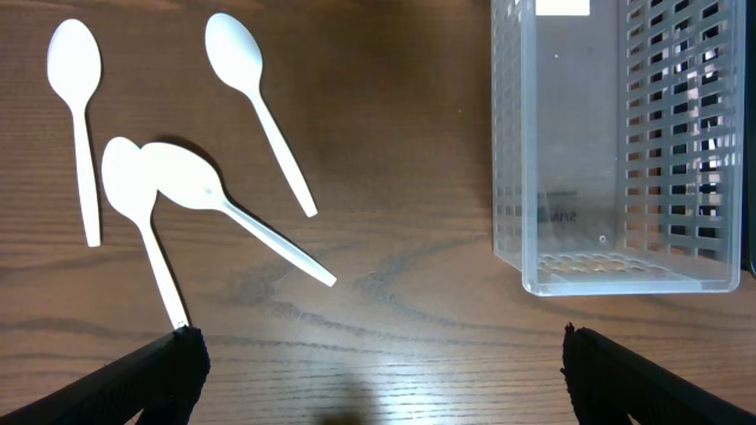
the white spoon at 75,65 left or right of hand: Left.
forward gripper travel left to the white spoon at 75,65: 22.8 cm.
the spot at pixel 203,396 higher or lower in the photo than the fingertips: Lower.
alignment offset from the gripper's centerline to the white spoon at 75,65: 22.6 cm to the left and 4.7 cm up.
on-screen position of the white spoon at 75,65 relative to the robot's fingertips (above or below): Above.
